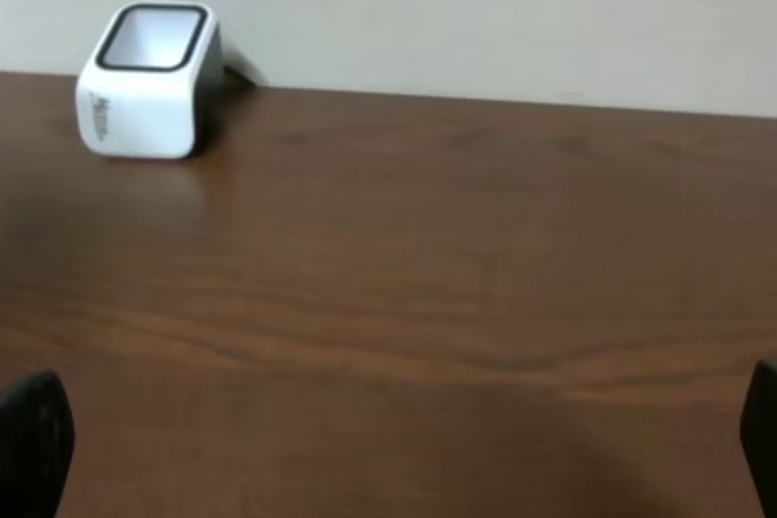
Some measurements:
With respect to the gripper, is the small white barcode scanner located on the left or on the right?
Answer: Left
How far must you still advance to be level with the small white barcode scanner (cm)?
Answer: 39.3 centimetres
